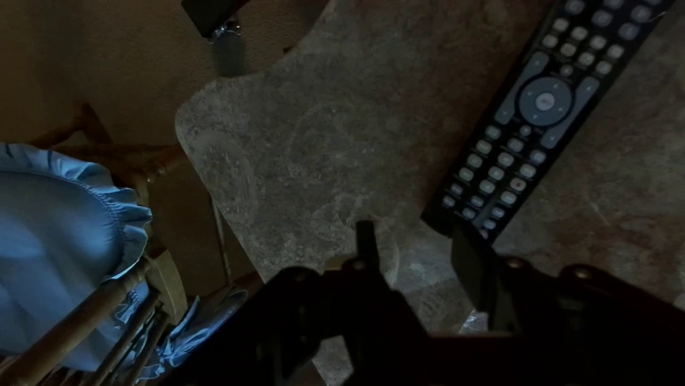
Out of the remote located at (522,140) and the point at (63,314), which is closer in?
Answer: remote located at (522,140)
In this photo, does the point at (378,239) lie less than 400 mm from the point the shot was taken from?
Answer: Yes
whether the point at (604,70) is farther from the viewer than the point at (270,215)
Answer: No
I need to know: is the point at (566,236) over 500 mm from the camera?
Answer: No
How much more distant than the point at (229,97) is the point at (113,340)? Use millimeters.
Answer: 320
